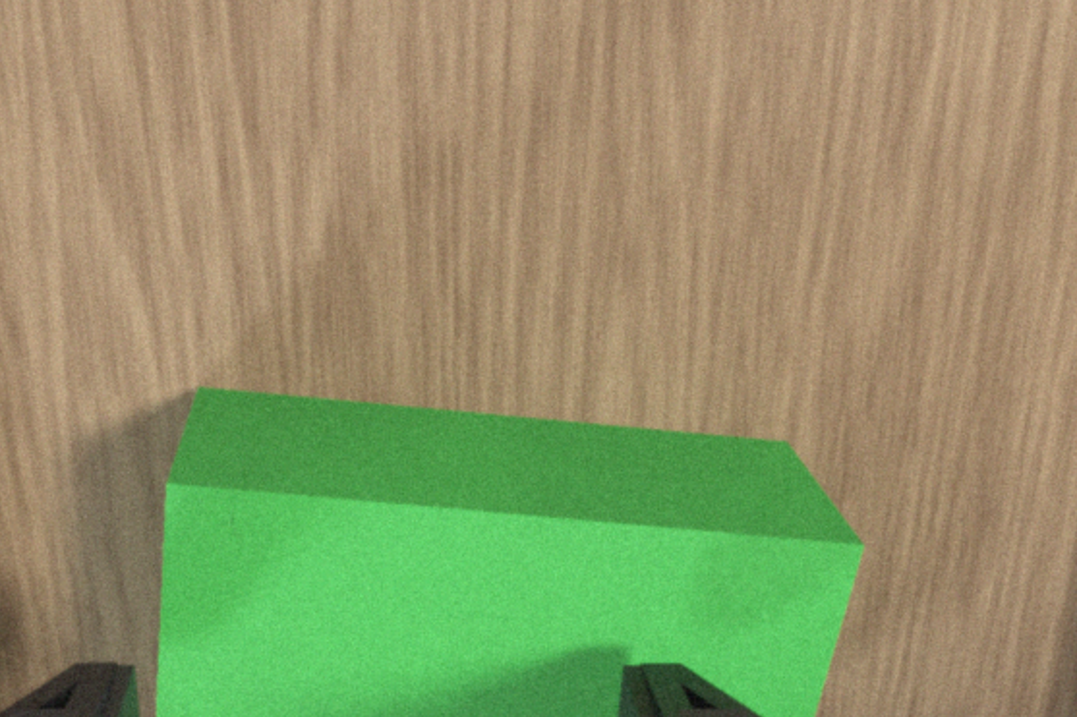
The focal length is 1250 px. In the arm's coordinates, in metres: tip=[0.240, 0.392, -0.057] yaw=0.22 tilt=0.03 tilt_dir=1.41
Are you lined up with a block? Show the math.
Block: at (461, 623)
Spot straight below the gripper: (378, 665)
Error right in the image ≈ 0.009 m
Error up in the image ≈ 0.005 m
Image right, in the arm's axes = (cos(yaw), sin(yaw)) = (cos(0.22), sin(0.22)) = (0.976, 0.218)
Image up, in the arm's axes = (-sin(yaw), cos(yaw)) = (-0.218, 0.976)
Move = error right × image right + error up × image up = 0.009 × (0.976, 0.218) + 0.005 × (-0.218, 0.976) = (0.008, 0.007) m
New position = tip + move = (0.240, 0.392) + (0.008, 0.007) = (0.248, 0.399) m
Distance to move = √(0.008² + 0.007²) = 0.011 m
Lined up (within 0.02 m)? 0.011 < 0.02, so yes
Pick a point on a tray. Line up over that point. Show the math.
Tray: at (542, 248)
Spot straight below the gripper: (378, 665)
Error right in the image ≈ 0.021 m
Error up in the image ≈ 0.042 m
Image right, in the arm's axes = (cos(yaw), sin(yaw)) = (cos(0.22), sin(0.22)) = (0.976, 0.218)
Image up, in the arm's axes = (-sin(yaw), cos(yaw)) = (-0.218, 0.976)
Move = error right × image right + error up × image up = 0.021 × (0.976, 0.218) + 0.042 × (-0.218, 0.976) = (0.011, 0.046) m
New position = tip + move = (0.240, 0.392) + (0.011, 0.046) = (0.251, 0.438) m
Distance to move = √(0.011² + 0.046²) = 0.047 m
Lined up before moving (within 0.02 m)? 0.047 ≥ 0.02, so no
